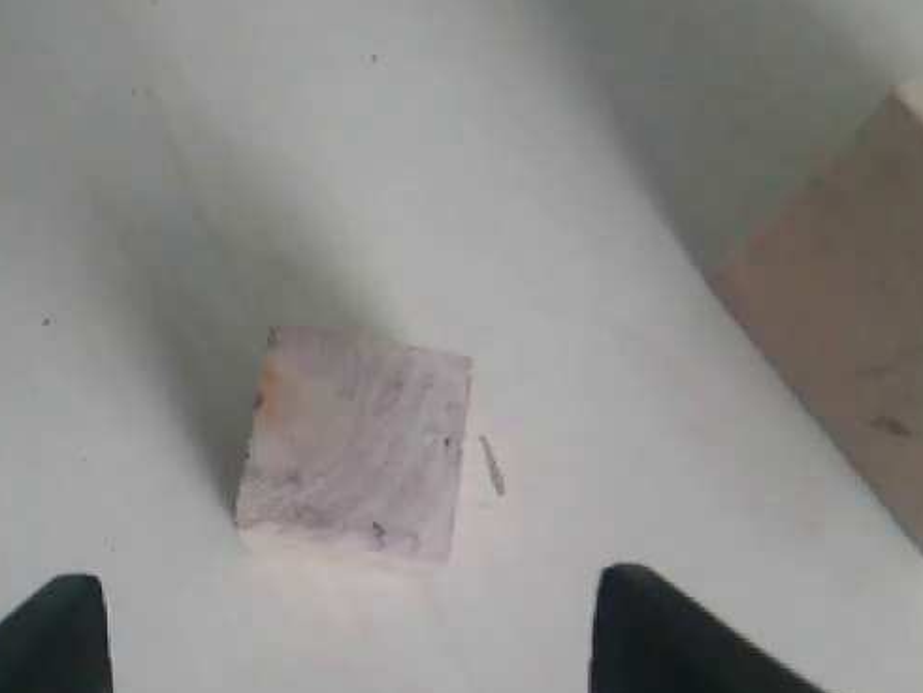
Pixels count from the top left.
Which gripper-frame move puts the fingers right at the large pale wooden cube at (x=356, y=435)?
Right: 0.1 inches / up: 0.3 inches / forward: 2.0 inches.

